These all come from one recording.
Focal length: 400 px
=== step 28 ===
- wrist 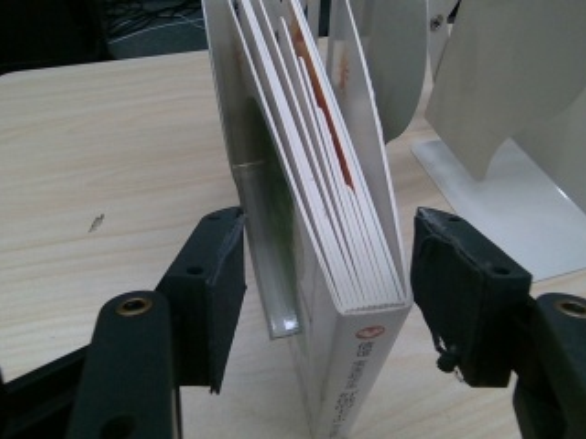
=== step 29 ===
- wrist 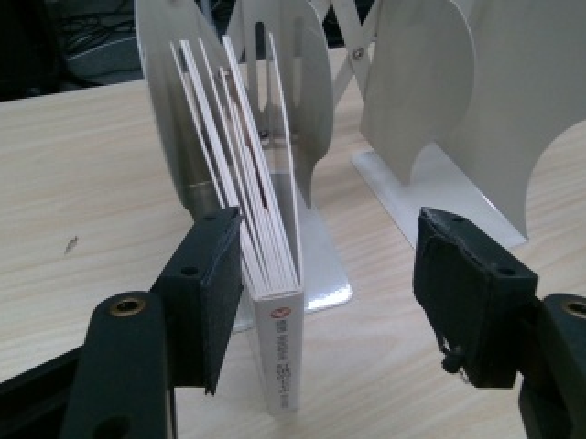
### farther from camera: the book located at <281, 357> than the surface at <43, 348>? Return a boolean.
False

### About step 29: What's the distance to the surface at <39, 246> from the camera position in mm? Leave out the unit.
290

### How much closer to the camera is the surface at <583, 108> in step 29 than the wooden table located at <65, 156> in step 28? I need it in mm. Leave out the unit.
70

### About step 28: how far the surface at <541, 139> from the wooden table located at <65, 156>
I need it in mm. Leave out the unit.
359

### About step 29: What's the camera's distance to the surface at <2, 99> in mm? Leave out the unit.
1229

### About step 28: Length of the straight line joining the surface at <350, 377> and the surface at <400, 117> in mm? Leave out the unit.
110

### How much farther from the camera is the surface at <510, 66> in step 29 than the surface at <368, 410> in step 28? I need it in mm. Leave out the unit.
87

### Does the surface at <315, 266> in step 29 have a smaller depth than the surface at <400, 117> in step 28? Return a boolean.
False

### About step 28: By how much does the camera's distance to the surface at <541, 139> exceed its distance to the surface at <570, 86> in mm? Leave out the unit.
112

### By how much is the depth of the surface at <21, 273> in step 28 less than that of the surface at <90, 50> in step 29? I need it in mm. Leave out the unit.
1240

